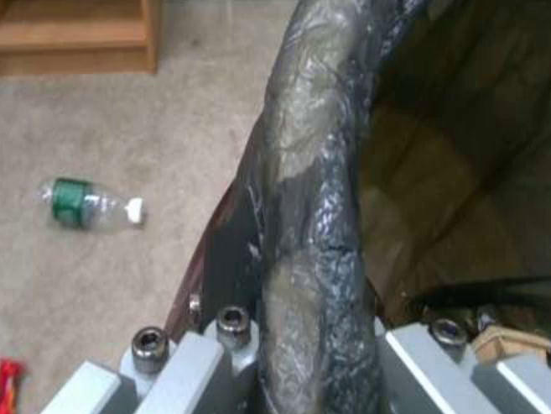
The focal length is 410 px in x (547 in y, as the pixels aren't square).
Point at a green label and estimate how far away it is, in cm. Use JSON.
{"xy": [70, 203], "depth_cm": 66.4}
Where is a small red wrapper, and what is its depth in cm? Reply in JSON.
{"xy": [7, 390], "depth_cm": 53.1}
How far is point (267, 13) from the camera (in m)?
1.10
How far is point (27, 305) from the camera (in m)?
0.61
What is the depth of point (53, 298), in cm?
61.7
